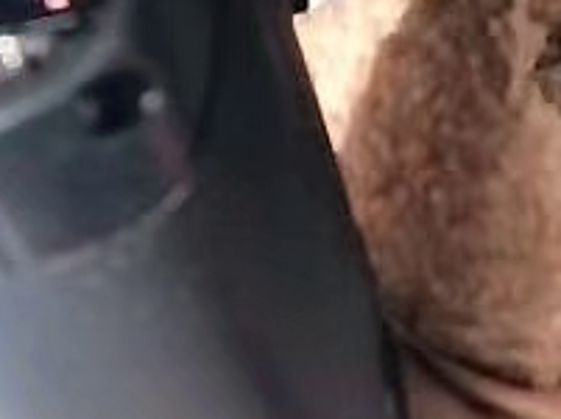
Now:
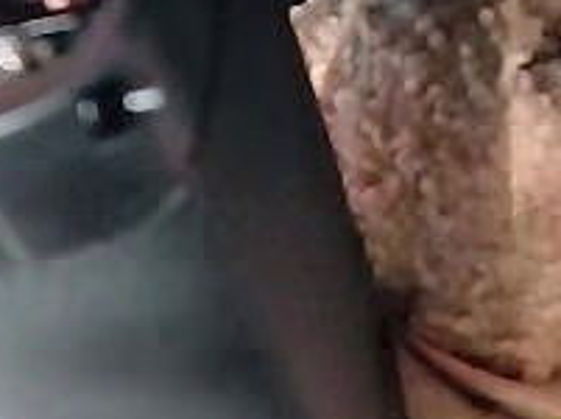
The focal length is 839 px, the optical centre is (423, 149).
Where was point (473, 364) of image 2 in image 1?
moved
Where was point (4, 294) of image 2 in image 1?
on the gripper
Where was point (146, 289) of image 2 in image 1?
on the gripper
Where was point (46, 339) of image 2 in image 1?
on the gripper
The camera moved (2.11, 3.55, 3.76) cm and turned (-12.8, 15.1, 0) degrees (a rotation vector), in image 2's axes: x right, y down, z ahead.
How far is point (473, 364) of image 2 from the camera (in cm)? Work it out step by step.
Match in image 1: it moved, so can't triangulate
Depth: about 10.0 cm
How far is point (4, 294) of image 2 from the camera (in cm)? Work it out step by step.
Match in image 1: it moves with the camera, so can't triangulate
Depth: about 6.1 cm
